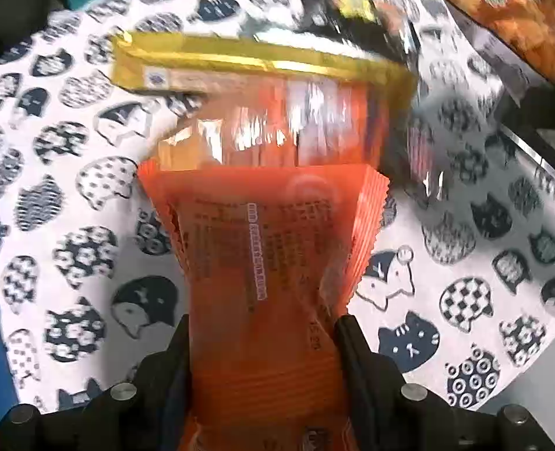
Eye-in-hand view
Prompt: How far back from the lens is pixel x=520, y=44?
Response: ~4.2 inches

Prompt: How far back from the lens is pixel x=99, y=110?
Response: ~9.2 inches

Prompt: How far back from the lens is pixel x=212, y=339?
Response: ~3.7 inches

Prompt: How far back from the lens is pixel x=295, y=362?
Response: ~3.7 inches

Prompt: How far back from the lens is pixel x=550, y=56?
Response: ~4.0 inches

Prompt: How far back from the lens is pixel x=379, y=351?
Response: ~7.7 inches

